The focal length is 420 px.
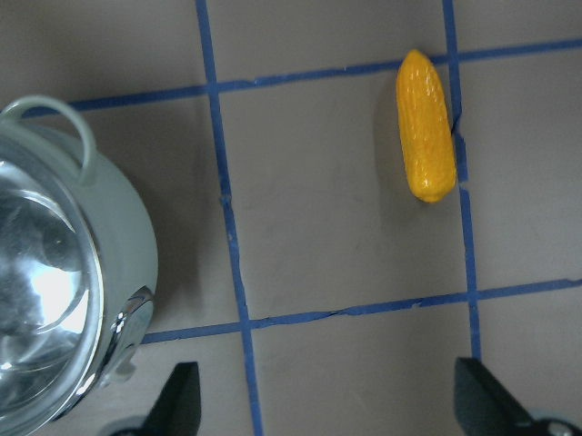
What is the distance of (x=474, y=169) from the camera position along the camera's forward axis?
0.42m

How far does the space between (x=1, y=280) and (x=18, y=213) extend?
0.197ft

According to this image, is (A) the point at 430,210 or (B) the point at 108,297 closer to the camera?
(B) the point at 108,297

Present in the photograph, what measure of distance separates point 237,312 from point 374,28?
311mm

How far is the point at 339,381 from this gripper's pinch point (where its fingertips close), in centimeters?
30.3

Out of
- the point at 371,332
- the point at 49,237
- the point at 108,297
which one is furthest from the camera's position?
the point at 371,332

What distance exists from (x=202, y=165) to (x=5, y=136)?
0.555 ft

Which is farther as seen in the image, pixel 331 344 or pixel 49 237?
pixel 331 344

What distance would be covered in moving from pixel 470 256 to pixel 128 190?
33.4 cm

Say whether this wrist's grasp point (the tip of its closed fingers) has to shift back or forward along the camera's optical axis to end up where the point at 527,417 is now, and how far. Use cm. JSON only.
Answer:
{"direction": "back", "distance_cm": 4.9}

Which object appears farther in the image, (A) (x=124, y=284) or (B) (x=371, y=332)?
(B) (x=371, y=332)

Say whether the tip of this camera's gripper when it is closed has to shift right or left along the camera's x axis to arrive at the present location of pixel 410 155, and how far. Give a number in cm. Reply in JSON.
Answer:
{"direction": "right", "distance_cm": 9.5}

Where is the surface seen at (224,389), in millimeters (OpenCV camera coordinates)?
(-75, 181, 436)

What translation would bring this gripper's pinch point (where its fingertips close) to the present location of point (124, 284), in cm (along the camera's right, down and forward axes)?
(-13.5, -1.0, 14.3)

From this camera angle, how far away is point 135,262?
1.062 feet

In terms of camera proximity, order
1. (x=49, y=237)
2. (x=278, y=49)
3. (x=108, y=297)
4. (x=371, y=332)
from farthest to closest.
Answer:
(x=371, y=332)
(x=278, y=49)
(x=49, y=237)
(x=108, y=297)

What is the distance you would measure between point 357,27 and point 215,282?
0.28 metres

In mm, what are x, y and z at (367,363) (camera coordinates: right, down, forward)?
(74, 155, 437)

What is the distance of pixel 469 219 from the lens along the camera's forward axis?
42.5cm

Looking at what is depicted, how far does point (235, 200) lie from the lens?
41.6cm

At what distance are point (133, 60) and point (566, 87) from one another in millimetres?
423

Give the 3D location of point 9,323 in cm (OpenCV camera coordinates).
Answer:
(-25.1, 9.5, 36.6)

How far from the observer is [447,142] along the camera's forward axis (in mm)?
381

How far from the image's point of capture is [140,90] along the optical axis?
0.40 metres

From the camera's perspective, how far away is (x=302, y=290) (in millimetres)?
427

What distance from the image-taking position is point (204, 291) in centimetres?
42.5

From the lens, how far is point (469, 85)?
412 millimetres
